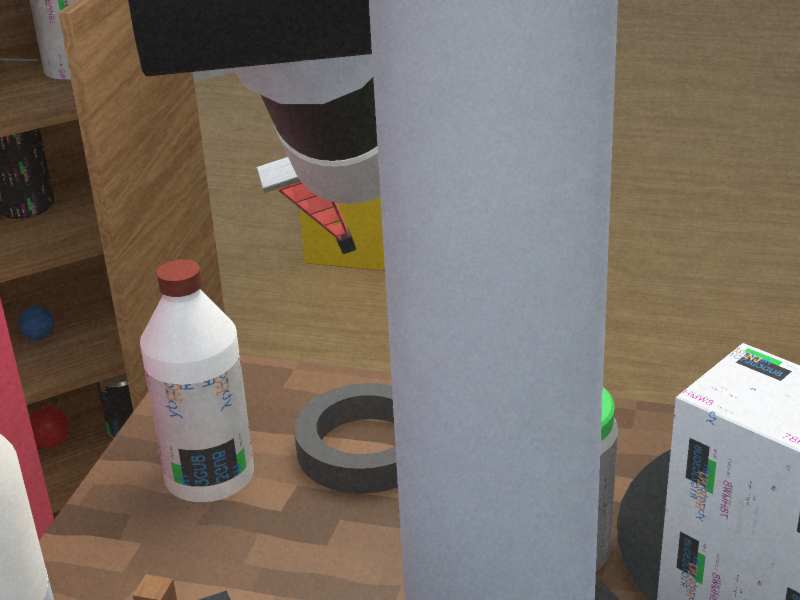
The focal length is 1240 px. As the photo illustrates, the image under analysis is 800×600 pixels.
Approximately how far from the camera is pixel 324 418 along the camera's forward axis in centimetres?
98.7

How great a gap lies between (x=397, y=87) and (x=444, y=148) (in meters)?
0.025

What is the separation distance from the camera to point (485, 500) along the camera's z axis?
45.9 centimetres

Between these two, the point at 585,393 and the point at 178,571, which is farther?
the point at 178,571

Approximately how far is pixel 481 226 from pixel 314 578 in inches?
20.04

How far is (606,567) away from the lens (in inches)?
33.64

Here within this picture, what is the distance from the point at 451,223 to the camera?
40.6 cm

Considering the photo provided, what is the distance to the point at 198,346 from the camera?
2.847ft

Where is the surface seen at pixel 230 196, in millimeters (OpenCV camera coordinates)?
(-429, -262, 3135)

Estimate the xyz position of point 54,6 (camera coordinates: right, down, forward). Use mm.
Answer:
(-442, -376, 1584)

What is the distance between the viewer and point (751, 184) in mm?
3073

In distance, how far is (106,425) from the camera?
1.933 meters

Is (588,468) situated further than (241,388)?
No

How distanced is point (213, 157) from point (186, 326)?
2.535 meters

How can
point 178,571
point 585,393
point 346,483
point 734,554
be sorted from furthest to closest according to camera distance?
point 346,483 → point 178,571 → point 734,554 → point 585,393

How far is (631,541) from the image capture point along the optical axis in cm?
85.2

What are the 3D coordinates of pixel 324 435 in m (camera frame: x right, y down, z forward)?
(-0.061, 0.109, 0.993)

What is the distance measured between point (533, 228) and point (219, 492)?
0.578 metres

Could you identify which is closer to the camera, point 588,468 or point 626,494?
point 588,468

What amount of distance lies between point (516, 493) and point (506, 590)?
0.046 meters

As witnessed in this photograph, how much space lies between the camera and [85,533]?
0.906m

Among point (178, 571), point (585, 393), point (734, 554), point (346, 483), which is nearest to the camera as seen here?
point (585, 393)

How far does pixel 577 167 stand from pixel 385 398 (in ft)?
2.000
